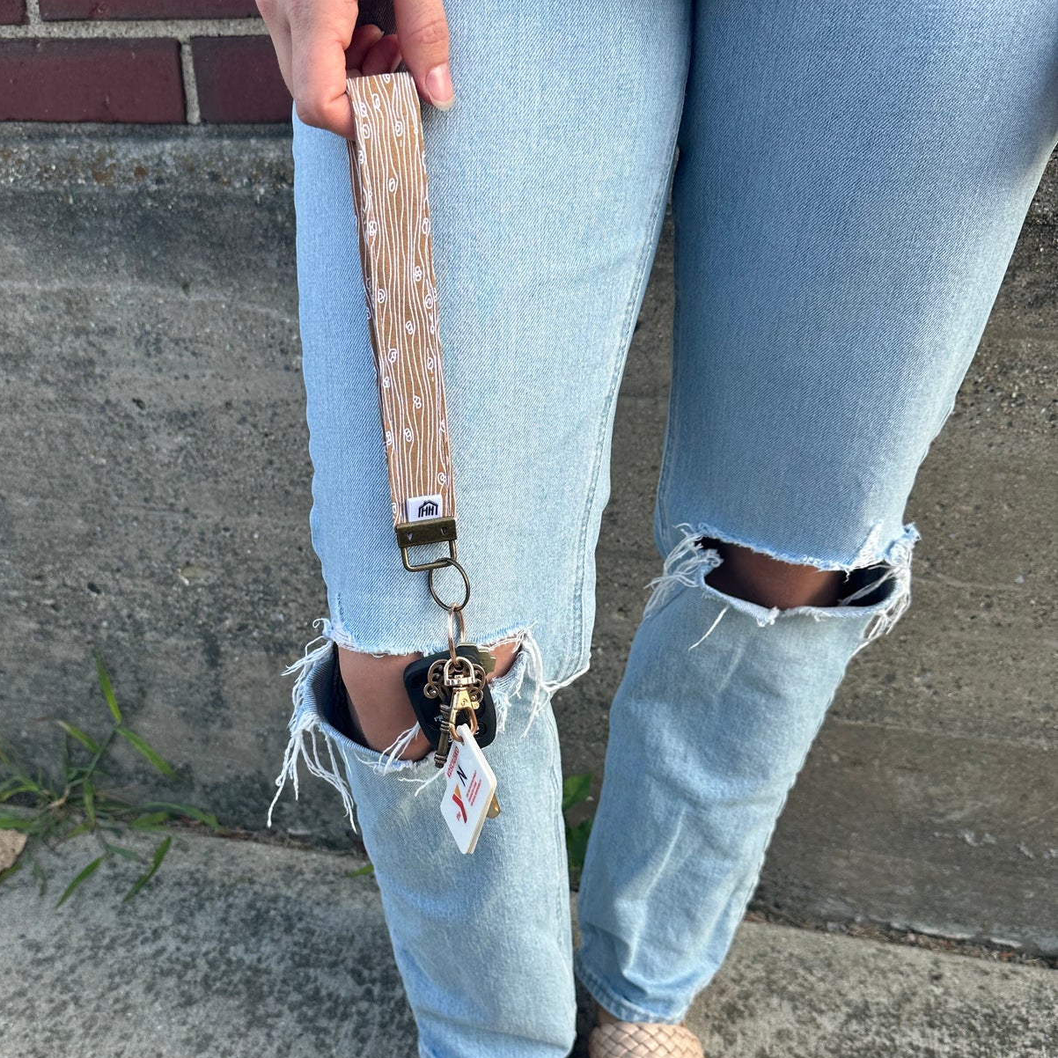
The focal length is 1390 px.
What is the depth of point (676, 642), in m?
0.72
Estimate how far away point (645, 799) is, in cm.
76.6
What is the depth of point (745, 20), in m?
0.57
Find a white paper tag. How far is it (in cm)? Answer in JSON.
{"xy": [466, 789], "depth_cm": 59.0}
